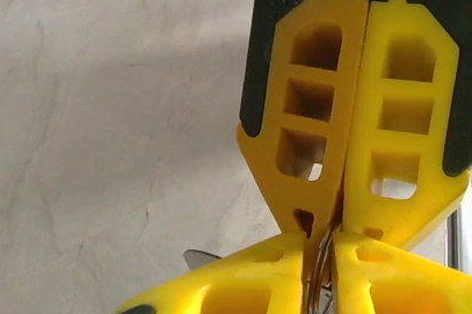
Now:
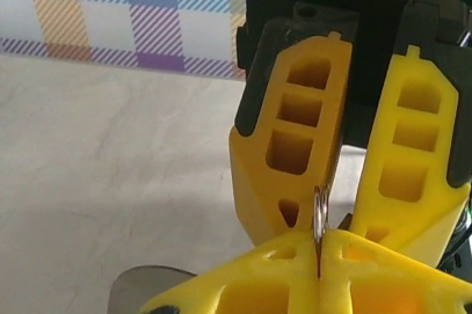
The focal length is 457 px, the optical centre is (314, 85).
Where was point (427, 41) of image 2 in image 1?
moved
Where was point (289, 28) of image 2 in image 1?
moved
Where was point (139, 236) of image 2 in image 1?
[200, 81]
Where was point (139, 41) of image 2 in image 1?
out of view
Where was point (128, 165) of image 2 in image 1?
[176, 10]
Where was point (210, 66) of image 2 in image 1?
out of view
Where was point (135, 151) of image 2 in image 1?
out of view
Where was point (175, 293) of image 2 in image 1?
on the gripper
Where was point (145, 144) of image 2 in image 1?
out of view
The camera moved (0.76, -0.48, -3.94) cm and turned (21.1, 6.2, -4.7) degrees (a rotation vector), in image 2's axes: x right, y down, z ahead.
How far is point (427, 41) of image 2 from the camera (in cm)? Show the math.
Same point in image 1: it moved, so can't triangulate
Depth by eye ≈ 12.6 cm
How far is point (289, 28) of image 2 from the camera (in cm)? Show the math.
Same point in image 1: it moved, so can't triangulate
Depth by eye ≈ 13.1 cm
